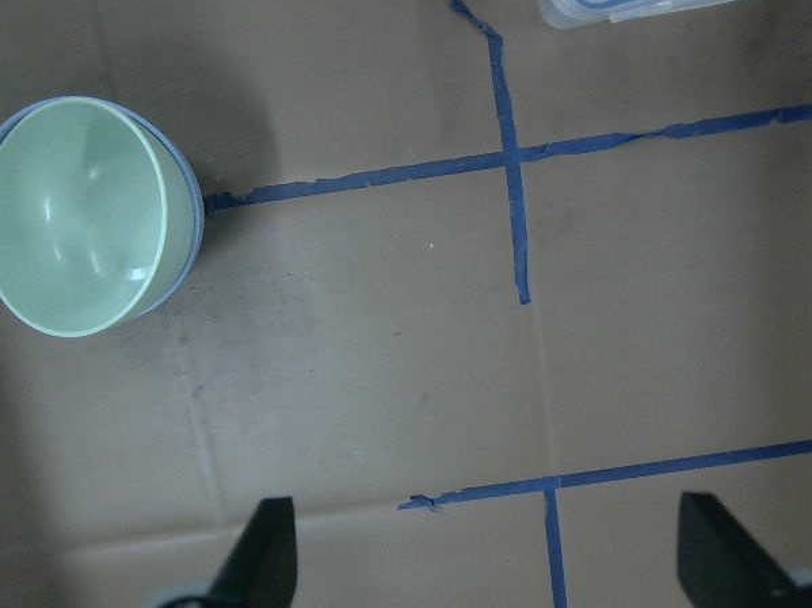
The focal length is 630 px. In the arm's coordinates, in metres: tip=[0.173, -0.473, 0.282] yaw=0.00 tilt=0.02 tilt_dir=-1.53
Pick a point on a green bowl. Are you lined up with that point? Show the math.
Green bowl: at (100, 209)
Going straight down, the gripper lands at: (455, 319)
Offset right in the image ≈ -0.236 m
Offset up in the image ≈ 0.081 m
Image right, in the arm's axes = (cos(yaw), sin(yaw)) = (cos(0.00), sin(0.00)) = (1.000, 0.000)
Image up, in the arm's axes = (-sin(yaw), cos(yaw)) = (0.000, 1.000)
Move = offset right * image right + offset up * image up = -0.236 * (1.000, 0.000) + 0.081 * (0.000, 1.000) = (-0.236, 0.081) m
Target = tip + move = (0.173, -0.473) + (-0.236, 0.081) = (-0.063, -0.392) m
Distance to move = sqrt((-0.236)^2 + 0.081^2) = 0.250 m
Lined up (within 0.02 m)? 0.250 >= 0.02, so no
